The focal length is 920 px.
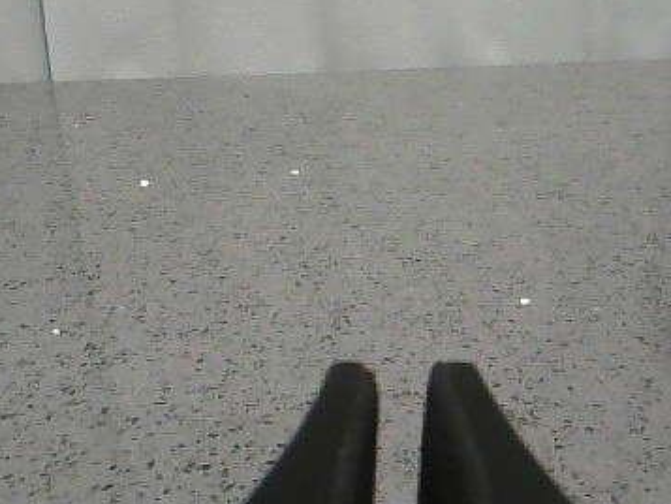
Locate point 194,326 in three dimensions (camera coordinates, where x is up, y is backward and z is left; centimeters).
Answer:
(-2.6, -33.5, 4.9)

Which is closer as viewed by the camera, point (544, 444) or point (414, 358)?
point (544, 444)

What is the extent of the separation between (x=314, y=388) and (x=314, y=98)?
31.2 cm

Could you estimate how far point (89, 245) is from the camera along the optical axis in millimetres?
399

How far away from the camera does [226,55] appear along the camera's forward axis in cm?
62.8

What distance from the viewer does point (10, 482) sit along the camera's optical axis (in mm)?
267

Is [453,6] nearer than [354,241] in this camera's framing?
No

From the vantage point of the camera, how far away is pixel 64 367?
316 millimetres

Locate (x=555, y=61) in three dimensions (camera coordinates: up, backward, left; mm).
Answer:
(135, -638, -156)

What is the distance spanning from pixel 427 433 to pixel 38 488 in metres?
0.186

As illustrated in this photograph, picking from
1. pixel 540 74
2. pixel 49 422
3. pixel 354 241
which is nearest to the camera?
pixel 49 422

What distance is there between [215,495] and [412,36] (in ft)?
1.474

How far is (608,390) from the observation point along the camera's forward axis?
0.287 meters

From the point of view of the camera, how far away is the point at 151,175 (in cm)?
46.9

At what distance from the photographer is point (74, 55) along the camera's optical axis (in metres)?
0.621

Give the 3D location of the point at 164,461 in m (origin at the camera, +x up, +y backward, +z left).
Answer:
(-0.058, -0.270, 0.047)

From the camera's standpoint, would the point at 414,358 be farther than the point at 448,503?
Yes

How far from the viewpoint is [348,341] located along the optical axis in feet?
1.052

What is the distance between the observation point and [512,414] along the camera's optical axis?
11.00 inches

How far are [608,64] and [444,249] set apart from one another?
31.4 centimetres

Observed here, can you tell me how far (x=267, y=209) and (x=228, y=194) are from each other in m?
0.028

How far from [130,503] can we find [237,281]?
0.121 meters

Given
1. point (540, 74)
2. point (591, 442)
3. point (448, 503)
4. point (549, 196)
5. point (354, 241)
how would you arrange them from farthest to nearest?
point (540, 74)
point (549, 196)
point (354, 241)
point (591, 442)
point (448, 503)
